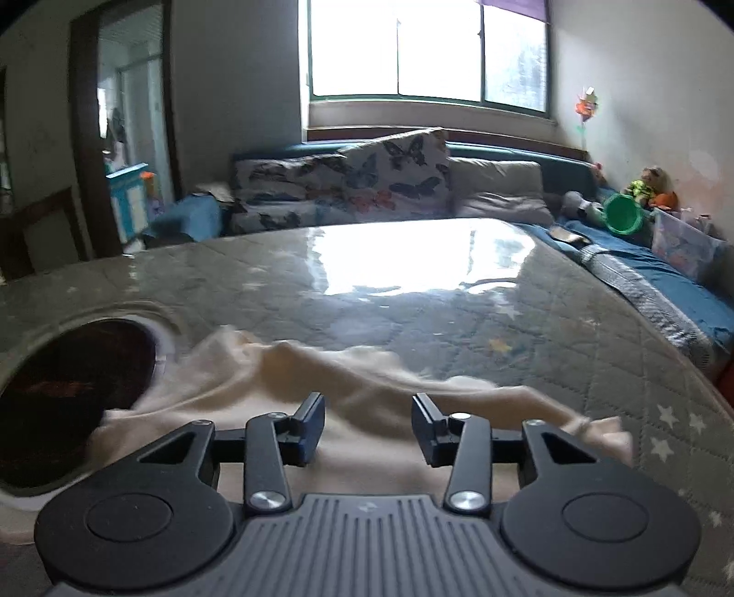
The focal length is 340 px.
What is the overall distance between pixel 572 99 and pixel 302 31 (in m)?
2.120

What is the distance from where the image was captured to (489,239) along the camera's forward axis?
0.456 meters

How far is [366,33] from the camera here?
195.3 centimetres

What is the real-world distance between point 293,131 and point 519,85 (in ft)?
6.636

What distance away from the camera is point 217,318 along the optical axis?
0.297m

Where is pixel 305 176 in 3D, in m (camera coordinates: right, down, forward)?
(-0.312, -0.727, 1.613)

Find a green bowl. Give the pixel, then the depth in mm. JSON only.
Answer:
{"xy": [623, 214], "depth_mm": 1494}

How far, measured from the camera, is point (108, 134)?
7.693 feet

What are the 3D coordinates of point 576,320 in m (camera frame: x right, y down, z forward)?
(0.197, 0.001, 0.278)

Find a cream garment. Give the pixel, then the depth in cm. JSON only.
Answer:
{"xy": [353, 417], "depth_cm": 17.7}

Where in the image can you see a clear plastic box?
[684,244]

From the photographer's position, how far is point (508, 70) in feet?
7.020

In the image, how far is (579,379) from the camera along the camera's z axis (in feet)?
0.704

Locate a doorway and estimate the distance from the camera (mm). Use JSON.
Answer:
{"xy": [124, 152], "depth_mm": 2860}

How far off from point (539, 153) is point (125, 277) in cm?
242.1

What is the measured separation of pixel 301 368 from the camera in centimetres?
19.7

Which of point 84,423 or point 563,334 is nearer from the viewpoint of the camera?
point 84,423

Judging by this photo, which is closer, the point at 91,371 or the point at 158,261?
the point at 91,371

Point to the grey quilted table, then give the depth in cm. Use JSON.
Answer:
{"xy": [413, 294], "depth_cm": 32.4}

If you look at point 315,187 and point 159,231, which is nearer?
point 159,231

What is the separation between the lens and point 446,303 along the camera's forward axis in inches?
12.16

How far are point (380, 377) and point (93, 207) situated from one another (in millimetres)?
2654
